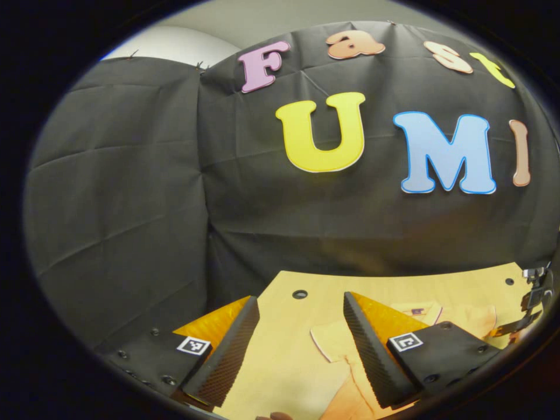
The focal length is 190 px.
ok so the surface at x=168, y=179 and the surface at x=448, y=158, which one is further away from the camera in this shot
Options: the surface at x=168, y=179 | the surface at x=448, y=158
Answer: the surface at x=168, y=179
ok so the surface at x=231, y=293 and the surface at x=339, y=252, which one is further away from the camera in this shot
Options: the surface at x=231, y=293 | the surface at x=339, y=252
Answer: the surface at x=231, y=293
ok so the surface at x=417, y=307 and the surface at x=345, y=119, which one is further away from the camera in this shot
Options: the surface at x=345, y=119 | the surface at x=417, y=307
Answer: the surface at x=345, y=119
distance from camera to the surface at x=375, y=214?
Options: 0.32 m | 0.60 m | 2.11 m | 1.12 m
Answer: 0.60 m
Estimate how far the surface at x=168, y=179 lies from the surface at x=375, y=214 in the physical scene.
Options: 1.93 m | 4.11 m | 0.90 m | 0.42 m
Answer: 0.90 m
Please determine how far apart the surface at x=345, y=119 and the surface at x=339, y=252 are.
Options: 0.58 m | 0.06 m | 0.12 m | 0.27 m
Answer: 0.58 m
